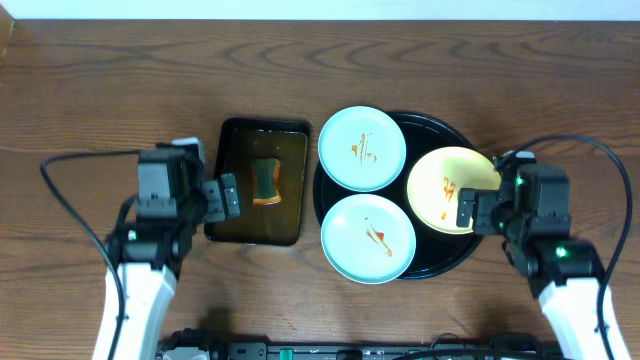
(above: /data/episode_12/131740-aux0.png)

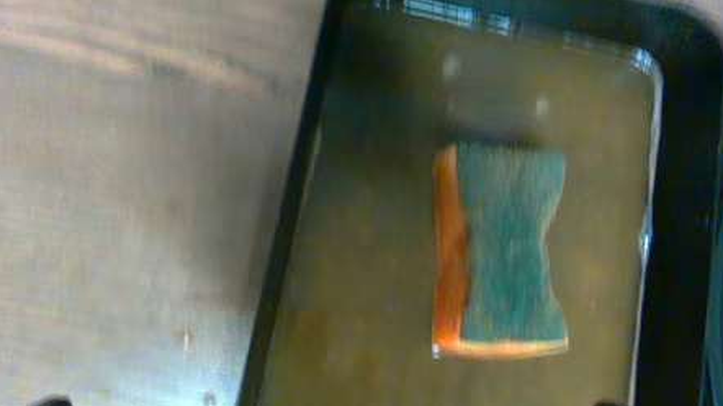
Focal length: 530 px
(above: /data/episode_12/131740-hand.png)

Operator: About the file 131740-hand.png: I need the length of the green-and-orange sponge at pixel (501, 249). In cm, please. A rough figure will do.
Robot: 9 centimeters
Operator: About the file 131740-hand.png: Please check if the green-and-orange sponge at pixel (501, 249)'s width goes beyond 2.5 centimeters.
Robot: Yep
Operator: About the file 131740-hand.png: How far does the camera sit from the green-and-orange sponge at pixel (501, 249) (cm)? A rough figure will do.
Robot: 23 centimeters
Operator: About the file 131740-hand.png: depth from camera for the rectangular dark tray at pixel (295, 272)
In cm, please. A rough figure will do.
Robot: 25 centimeters
